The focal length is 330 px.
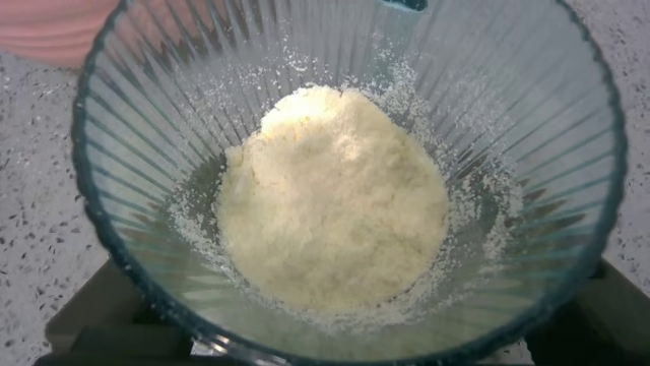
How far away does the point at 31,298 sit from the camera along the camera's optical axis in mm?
140

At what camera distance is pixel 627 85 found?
0.188m

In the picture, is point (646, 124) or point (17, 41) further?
point (646, 124)

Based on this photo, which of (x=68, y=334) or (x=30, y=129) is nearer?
(x=68, y=334)

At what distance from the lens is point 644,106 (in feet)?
0.598

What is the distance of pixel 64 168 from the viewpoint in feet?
0.529

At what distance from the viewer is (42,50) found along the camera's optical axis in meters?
0.132

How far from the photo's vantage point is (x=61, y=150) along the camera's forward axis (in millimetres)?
164

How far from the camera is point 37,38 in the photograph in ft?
0.403

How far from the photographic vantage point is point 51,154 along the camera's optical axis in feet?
0.536

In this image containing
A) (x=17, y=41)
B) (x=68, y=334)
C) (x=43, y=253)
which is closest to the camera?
(x=68, y=334)

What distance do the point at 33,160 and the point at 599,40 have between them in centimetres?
32.5

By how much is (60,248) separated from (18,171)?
0.159 ft

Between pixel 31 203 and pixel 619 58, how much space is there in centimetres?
32.8

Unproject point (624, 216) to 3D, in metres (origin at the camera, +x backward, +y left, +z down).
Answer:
(-0.160, -0.148, 0.014)

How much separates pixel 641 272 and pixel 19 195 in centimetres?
29.3

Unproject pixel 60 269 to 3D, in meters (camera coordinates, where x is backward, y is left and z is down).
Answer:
(-0.144, 0.116, 0.037)
